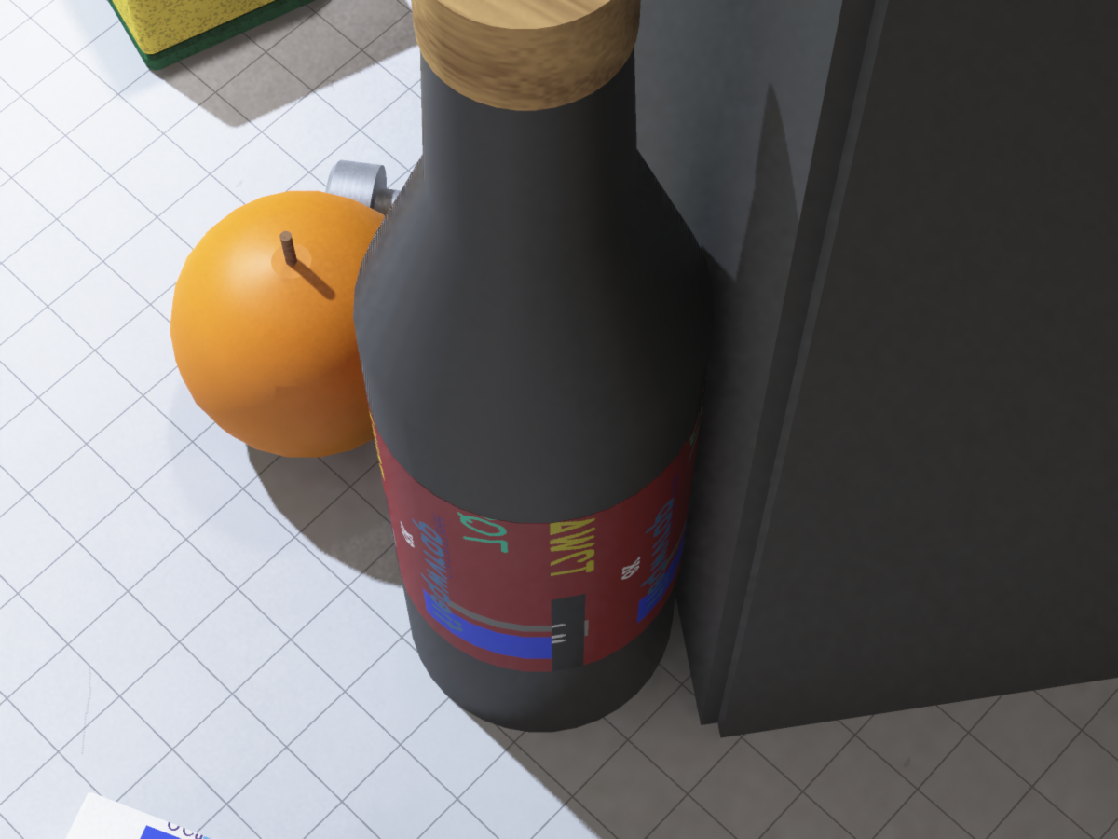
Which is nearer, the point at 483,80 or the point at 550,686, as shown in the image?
the point at 483,80

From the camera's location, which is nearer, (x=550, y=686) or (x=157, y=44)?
(x=550, y=686)

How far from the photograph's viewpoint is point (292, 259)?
0.434m

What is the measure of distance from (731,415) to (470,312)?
0.058 meters

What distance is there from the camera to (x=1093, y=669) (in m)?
0.445

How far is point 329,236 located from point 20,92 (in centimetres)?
13.0

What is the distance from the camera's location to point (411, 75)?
1.729 feet

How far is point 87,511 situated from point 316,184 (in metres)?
0.102

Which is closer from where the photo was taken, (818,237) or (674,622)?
(818,237)

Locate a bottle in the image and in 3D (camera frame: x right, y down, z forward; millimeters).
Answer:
(535, 364), at (-4, -8, 310)

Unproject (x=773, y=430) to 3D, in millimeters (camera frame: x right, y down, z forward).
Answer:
(34, 2, 318)

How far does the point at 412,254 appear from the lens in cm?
30.9

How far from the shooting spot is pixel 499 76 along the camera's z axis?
257 millimetres

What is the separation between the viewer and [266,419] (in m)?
0.442

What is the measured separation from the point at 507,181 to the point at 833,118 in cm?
5.4

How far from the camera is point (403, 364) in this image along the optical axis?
1.055 feet

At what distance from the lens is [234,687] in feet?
1.485

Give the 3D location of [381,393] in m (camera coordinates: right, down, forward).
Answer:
(-0.029, -0.004, 0.330)
